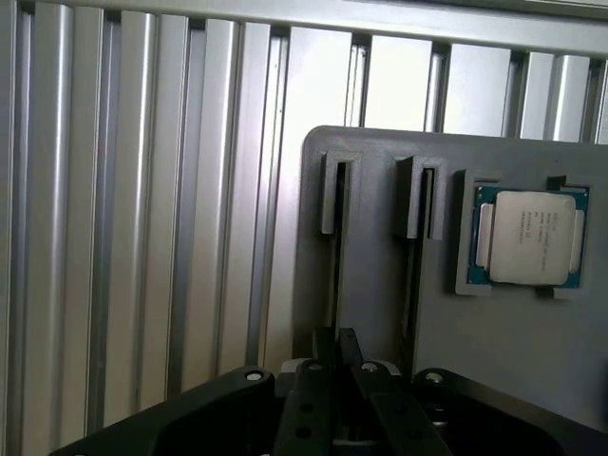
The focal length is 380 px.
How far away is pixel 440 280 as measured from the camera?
0.180 meters

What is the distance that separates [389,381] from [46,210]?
0.579 ft

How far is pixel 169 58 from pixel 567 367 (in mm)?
249

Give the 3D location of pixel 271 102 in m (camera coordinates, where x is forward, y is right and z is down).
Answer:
(0.183, -0.016, -0.064)

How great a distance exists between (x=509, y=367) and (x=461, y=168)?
10.1cm

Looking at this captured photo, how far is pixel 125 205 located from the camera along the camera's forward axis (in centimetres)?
18.2

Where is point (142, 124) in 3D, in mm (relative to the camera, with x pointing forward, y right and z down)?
(181, -78, -52)

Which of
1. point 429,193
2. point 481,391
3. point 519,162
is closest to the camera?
point 481,391

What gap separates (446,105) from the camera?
0.184m

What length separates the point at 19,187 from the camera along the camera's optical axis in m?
0.181

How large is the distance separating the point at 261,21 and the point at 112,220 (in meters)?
0.122

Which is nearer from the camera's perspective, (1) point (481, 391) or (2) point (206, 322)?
(1) point (481, 391)

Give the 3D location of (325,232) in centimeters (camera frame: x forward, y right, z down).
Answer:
(16.1, 1.0, 0.0)

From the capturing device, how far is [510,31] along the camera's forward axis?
18.3 centimetres

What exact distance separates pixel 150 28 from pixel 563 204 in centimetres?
20.9

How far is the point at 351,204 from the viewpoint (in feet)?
0.539

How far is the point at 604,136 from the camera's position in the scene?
0.187m

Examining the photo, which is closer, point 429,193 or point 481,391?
point 481,391

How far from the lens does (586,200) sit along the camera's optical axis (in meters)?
0.170

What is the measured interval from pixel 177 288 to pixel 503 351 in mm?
165

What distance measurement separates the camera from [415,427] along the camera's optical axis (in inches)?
3.03

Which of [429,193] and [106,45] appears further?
[106,45]

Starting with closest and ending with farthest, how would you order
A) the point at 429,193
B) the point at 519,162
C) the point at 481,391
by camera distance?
1. the point at 481,391
2. the point at 429,193
3. the point at 519,162
